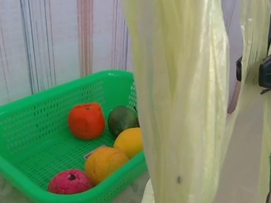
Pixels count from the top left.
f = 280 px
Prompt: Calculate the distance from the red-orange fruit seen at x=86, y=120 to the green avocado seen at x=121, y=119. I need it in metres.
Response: Estimated: 0.069 m.

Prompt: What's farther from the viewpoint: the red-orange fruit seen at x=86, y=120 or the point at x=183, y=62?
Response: Looks like the red-orange fruit seen at x=86, y=120.

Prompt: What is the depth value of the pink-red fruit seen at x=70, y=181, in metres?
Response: The pink-red fruit seen at x=70, y=181 sits about 0.411 m away.

